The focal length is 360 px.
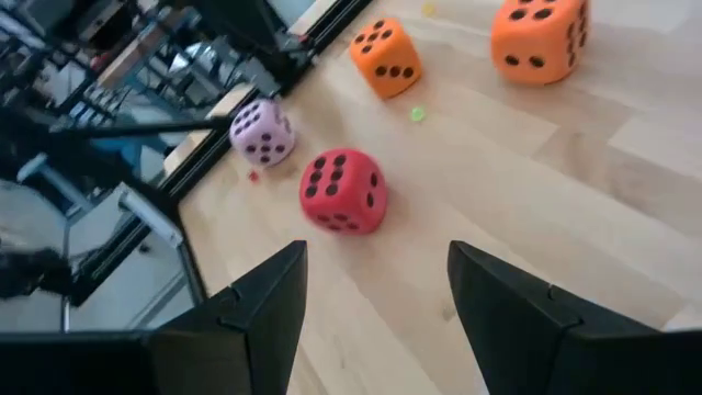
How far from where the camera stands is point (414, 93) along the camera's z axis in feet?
1.71

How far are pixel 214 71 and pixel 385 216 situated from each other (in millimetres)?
2589

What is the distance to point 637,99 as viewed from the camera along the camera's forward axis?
352 mm

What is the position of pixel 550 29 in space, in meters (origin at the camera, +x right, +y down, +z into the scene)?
(0.202, -0.168, 0.356)

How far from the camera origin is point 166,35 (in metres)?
1.62

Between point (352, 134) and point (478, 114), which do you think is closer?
point (478, 114)

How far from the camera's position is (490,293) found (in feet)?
0.27

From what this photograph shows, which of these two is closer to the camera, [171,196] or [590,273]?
[590,273]

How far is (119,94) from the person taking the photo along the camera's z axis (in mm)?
1783

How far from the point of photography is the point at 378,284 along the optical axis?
1.315 ft

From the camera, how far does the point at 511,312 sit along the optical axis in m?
0.07

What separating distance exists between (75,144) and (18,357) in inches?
26.88

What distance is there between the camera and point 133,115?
187.5cm

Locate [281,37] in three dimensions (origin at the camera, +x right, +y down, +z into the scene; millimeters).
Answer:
(-131, -303, 681)

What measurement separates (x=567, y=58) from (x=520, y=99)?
2.42 inches

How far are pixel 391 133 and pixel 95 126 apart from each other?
481 millimetres

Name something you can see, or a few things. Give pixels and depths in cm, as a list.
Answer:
- red die [342,192]: 38.6 cm

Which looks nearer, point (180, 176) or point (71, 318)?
point (180, 176)
